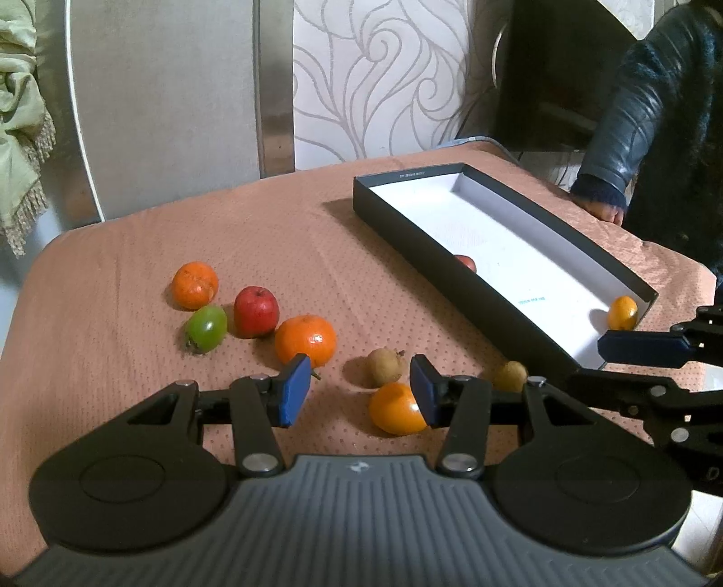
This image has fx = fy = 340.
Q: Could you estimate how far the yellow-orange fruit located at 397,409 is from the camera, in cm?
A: About 17.1 cm.
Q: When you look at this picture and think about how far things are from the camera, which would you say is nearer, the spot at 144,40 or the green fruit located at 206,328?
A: the green fruit located at 206,328
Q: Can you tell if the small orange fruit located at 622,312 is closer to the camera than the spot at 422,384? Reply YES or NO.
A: NO
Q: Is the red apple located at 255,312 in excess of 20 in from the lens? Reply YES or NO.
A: NO
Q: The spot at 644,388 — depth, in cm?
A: That's 9.9 cm.
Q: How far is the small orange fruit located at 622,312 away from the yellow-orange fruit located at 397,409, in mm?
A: approx 228 mm
